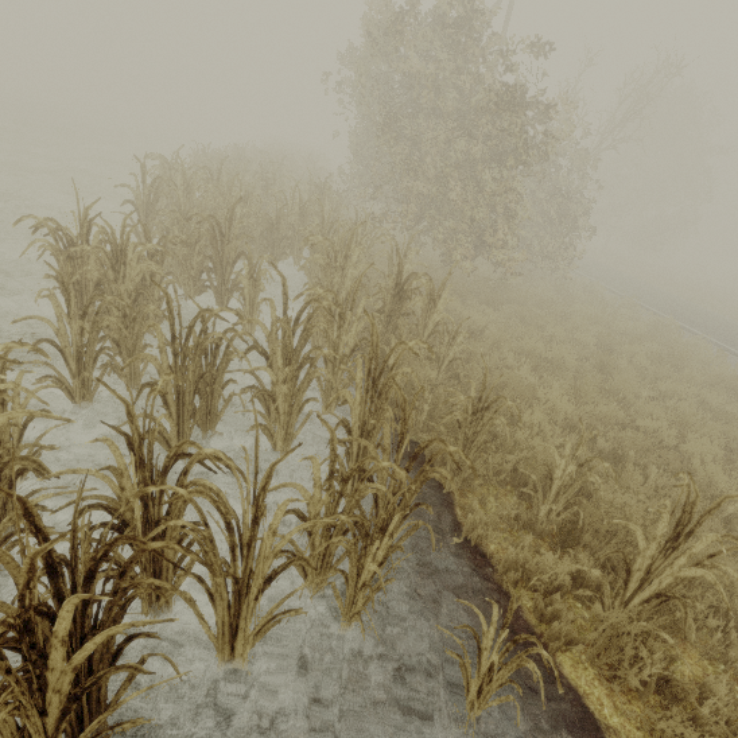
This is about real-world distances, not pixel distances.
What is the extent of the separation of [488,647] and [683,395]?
7508 millimetres

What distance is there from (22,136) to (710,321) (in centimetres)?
2944

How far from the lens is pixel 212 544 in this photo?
7.53 feet

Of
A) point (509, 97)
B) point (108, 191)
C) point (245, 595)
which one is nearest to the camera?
point (245, 595)

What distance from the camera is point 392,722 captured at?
2.75 meters

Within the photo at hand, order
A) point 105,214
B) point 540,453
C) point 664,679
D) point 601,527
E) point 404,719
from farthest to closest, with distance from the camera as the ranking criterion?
1. point 105,214
2. point 540,453
3. point 601,527
4. point 664,679
5. point 404,719

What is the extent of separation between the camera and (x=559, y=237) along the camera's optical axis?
14960 millimetres

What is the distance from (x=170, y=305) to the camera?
354cm

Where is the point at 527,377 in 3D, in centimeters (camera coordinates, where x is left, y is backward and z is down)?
(-275, -732, 15)

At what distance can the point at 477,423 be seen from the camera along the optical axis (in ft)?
14.1

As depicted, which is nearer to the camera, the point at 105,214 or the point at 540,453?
the point at 540,453

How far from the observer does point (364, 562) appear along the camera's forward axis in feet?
9.45

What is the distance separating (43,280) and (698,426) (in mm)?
10807

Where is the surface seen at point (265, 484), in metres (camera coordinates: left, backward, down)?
(0.50, -2.16, 0.57)

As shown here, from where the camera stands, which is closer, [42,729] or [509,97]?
[42,729]

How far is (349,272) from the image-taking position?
6664 millimetres

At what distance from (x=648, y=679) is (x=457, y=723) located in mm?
1360

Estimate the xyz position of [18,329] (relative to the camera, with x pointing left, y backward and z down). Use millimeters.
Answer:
(4574, -5891, -522)

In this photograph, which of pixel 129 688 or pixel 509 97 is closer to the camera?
pixel 129 688

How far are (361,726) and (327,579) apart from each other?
1.02m

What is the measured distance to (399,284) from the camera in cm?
621

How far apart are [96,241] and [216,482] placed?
328 centimetres

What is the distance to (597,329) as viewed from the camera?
10.8 meters
